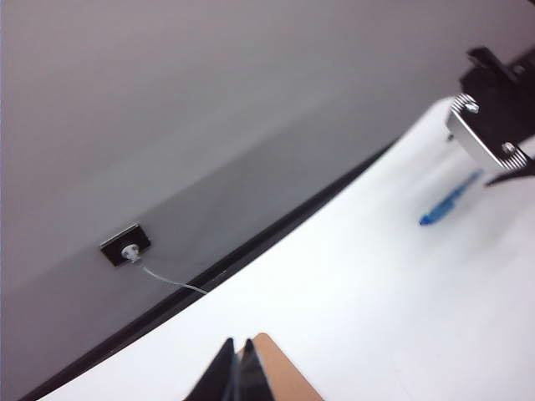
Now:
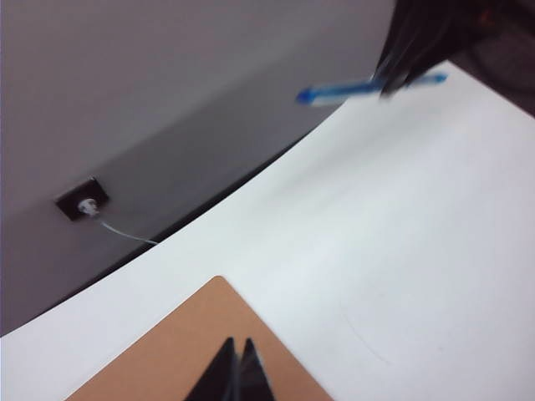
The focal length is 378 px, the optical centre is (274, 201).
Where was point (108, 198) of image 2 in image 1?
[150, 243]
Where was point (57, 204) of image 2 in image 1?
[102, 250]
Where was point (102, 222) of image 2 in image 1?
[143, 267]
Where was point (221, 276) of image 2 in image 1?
[266, 333]
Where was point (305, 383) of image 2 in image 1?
out of view
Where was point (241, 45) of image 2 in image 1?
[279, 95]
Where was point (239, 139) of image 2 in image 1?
[276, 183]
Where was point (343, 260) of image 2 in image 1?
[395, 316]
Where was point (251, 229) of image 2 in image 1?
[295, 281]
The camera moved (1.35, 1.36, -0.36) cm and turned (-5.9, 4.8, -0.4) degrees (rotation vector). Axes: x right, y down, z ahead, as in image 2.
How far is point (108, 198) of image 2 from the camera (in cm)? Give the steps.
Match in image 1: (150, 243)
Lens distortion: small
Corrected for the turn = (150, 243) rotated by (5.9, -4.8, 0.4) degrees = (115, 204)
Disparity in x = 115 − 108 = 7 px, too small to triangulate
Depth by eye ≈ 83.7 cm
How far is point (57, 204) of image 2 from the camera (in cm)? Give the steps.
Match in image 1: (102, 250)
Lens distortion: small
Corrected for the turn = (102, 250) rotated by (5.9, -4.8, 0.4) degrees = (64, 211)
Disparity in x = 64 − 57 = 7 px, too small to triangulate
Depth by eye ≈ 74.9 cm
